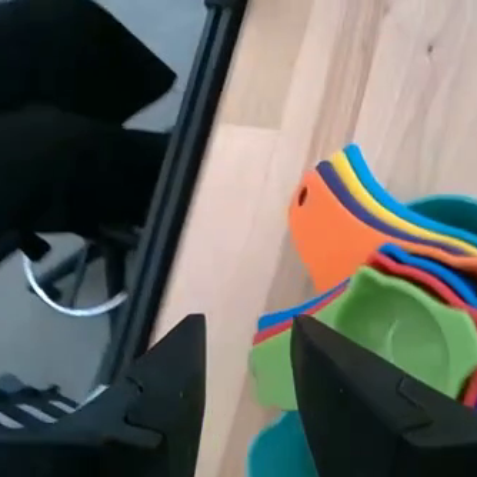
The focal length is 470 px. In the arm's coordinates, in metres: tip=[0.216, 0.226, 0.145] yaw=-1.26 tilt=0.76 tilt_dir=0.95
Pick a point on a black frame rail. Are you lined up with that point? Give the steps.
Black frame rail: at (183, 170)
Where the gripper would land if lowered straight down: (379, 348)
Gap right in the picture ~ -0.120 m
Gap up in the picture ~ 0.123 m
Picture right, in the arm's axes = (cos(yaw), sin(yaw)) = (cos(-1.26), sin(-1.26)) = (0.306, -0.952)
Picture up, in the arm's axes = (-sin(yaw), cos(yaw)) = (0.952, 0.306)
Move = gap right * picture right + gap up * picture up = -0.120 * (0.306, -0.952) + 0.123 * (0.952, 0.306) = (0.080, 0.152) m
New position = tip + move = (0.216, 0.226) + (0.080, 0.152) = (0.296, 0.378) m
Distance to move = sqrt(0.080**2 + 0.152**2) = 0.172 m
Lined up (within 0.02 m)? 0.172 >= 0.02, so no
